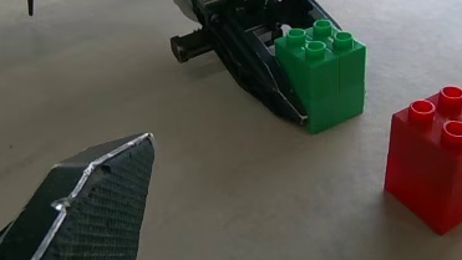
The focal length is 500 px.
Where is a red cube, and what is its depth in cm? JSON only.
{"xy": [443, 176], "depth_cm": 16.2}
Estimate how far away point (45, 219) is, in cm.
6.6
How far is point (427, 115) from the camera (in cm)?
17.0
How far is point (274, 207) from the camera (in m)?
0.188
